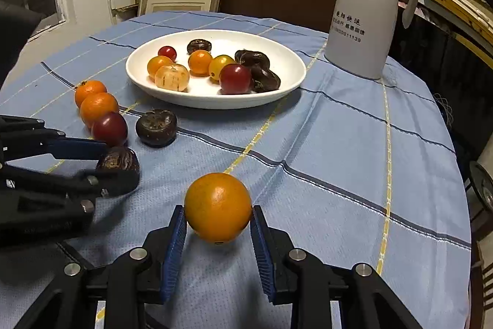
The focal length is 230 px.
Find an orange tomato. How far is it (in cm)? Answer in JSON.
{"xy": [217, 206], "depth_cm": 10.2}
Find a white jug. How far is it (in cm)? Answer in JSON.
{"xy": [364, 26], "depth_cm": 30.0}
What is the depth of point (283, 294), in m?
0.060
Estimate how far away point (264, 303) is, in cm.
11.8
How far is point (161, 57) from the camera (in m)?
0.274
